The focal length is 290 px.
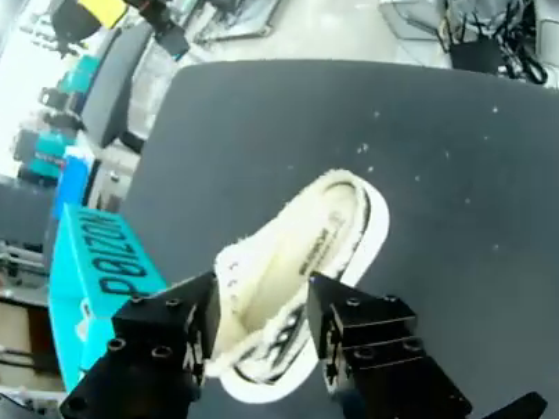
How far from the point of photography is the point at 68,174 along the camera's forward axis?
1152mm

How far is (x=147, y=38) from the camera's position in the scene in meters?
1.03

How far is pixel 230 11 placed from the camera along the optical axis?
186.5 cm

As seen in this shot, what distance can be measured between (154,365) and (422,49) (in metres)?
1.17

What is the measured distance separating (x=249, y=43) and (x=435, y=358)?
199.2cm

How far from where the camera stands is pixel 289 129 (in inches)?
14.07

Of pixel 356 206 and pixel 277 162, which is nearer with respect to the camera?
pixel 356 206

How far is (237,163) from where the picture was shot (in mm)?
409

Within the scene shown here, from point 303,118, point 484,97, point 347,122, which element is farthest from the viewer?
point 303,118

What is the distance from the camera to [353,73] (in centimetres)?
30.9

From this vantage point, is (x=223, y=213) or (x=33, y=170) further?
(x=33, y=170)

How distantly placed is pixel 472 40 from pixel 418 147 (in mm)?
886

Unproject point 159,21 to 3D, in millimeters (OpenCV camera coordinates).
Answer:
(-120, -187, 232)

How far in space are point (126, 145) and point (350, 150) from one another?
1.20 meters

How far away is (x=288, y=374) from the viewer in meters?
0.25

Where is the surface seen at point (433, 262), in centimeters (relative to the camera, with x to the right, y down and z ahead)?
(13.1, 4.8, 22.3)

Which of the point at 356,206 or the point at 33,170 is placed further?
the point at 33,170

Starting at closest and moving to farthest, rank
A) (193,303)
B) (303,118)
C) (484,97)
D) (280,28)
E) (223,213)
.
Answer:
1. (193,303)
2. (484,97)
3. (303,118)
4. (223,213)
5. (280,28)

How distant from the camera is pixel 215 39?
1.98 metres

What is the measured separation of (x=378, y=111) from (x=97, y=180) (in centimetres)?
130.1

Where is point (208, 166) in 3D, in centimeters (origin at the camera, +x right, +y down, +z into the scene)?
(-11.4, -6.8, 45.5)

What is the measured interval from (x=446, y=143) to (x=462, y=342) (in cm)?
17.5

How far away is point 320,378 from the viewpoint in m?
0.27
